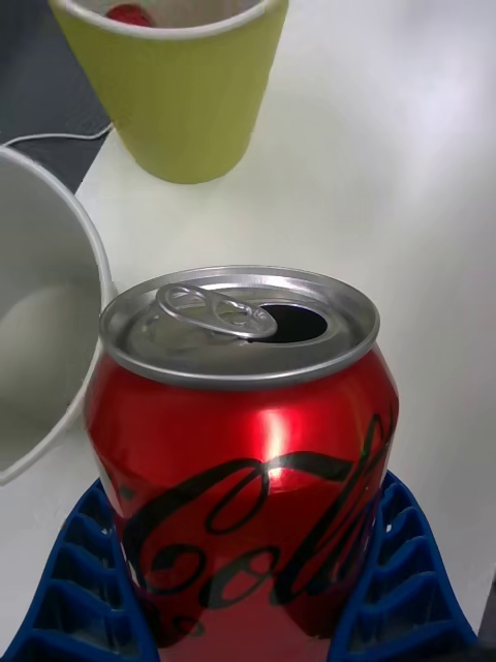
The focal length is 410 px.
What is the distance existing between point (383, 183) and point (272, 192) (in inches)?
5.63

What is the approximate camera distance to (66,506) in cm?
41.7

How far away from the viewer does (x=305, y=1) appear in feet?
1.79

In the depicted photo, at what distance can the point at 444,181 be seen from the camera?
20.26 inches

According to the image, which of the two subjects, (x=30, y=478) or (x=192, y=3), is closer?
(x=192, y=3)

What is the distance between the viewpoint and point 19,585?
39.9 cm

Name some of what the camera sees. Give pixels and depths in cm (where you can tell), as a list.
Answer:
- green bin [191, 97]: 32.6 cm
- can [244, 464]

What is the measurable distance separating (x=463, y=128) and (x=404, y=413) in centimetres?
38.5

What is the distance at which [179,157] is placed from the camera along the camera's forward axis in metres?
0.42

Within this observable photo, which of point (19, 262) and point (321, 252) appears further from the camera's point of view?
point (321, 252)

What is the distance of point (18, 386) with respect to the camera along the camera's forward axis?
0.43m

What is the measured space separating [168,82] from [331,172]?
0.26 m

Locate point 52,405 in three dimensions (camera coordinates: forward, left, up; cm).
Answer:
(42.4, 20.4, -7.6)

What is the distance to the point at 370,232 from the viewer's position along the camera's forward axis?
0.49 metres

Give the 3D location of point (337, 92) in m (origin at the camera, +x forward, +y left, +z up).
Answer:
(0.524, -0.118, 0.313)

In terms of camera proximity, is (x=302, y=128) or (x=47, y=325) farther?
(x=302, y=128)

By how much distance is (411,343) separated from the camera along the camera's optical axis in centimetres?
46.9

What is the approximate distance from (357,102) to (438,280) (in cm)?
25.5
